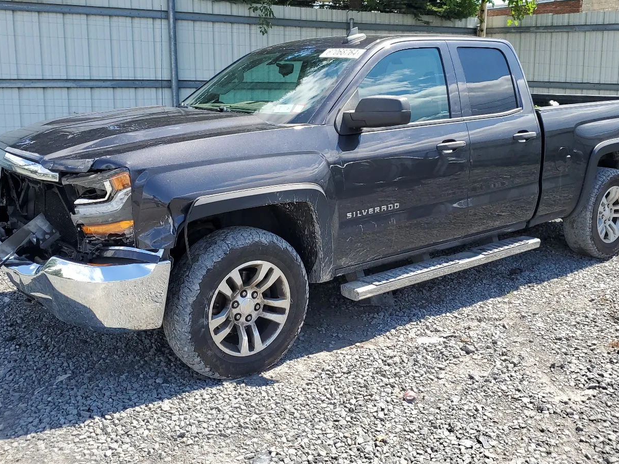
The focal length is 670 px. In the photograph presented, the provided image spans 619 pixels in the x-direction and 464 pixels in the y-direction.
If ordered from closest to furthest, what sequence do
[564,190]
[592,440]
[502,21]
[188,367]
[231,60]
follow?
[592,440], [188,367], [564,190], [231,60], [502,21]

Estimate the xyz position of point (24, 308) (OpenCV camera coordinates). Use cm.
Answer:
(-207, 56, 490)

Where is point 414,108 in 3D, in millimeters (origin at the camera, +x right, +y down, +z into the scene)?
(730, -858, 4613)

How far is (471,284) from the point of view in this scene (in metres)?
5.63

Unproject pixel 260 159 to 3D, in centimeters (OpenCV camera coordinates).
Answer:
(-28, -41, 381)

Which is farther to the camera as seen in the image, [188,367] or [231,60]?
[231,60]

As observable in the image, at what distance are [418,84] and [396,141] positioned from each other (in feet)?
1.91

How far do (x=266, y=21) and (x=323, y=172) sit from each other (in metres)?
7.41

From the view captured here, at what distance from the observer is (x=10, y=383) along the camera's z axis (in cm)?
386

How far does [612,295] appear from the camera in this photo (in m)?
5.34

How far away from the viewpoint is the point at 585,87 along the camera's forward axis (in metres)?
12.1

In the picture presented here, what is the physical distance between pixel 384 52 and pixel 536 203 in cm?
192

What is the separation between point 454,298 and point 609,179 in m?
2.01

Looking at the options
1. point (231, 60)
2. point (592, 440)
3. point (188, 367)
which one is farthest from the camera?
point (231, 60)

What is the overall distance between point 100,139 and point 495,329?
2.91m

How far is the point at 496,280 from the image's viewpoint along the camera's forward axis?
575 cm

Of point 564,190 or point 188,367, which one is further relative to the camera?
point 564,190

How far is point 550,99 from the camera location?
23.4 feet

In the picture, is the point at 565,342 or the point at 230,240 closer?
the point at 230,240

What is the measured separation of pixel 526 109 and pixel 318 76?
1.90 metres

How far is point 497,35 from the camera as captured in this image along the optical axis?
44.9 ft

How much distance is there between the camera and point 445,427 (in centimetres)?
342

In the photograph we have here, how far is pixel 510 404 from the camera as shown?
12.0 ft
